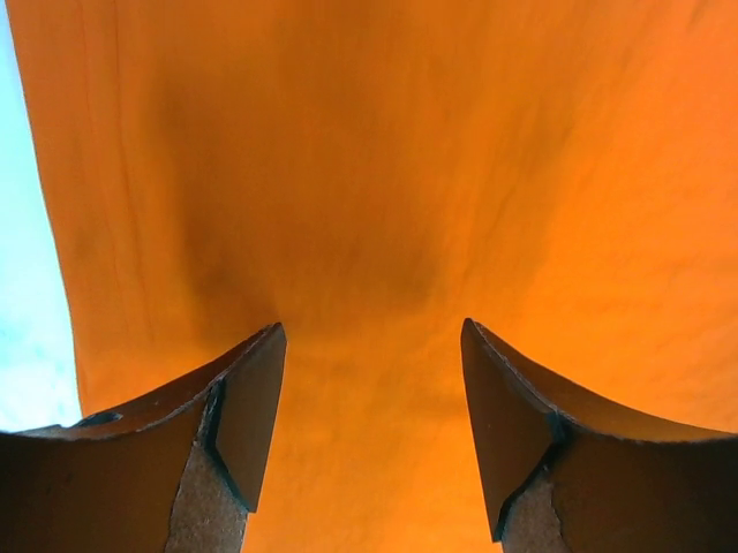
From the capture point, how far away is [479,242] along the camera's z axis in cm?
15.4

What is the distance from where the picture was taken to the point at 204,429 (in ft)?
0.269

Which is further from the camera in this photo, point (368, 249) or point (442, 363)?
point (442, 363)

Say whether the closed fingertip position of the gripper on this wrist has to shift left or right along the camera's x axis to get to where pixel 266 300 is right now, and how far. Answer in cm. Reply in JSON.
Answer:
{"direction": "left", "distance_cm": 3.4}

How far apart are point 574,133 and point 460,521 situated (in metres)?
0.186

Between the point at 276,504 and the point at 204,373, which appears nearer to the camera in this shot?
the point at 204,373

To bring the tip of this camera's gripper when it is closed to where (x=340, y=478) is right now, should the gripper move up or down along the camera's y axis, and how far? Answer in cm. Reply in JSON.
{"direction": "down", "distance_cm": 6.6}

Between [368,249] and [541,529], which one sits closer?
[541,529]

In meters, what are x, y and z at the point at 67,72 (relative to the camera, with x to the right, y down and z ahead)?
(-0.074, -0.050, 0.108)

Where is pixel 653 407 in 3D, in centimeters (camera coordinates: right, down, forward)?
(13.3, 6.2, 21.4)

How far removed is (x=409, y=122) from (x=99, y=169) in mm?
86

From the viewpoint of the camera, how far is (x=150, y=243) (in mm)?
131

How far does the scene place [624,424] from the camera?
0.069 metres

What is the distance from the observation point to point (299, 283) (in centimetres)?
14.7

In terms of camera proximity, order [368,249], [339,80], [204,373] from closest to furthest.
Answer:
[204,373]
[339,80]
[368,249]

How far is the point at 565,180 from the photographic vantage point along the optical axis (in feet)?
0.495

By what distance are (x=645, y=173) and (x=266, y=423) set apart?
0.490ft

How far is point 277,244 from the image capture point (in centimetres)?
13.9

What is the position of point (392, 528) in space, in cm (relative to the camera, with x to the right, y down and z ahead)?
(0.8, 11.8, 21.1)

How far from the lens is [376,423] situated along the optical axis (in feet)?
0.591

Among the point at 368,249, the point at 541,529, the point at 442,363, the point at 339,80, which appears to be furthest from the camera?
the point at 442,363

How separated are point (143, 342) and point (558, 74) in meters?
0.153

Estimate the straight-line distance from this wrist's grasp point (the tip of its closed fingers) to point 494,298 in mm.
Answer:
49

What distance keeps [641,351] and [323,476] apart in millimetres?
147

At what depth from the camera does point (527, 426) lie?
0.283ft

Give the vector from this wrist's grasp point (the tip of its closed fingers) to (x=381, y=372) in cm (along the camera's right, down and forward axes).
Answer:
(0.4, 1.7, 2.0)

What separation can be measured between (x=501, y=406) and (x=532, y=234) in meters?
0.074
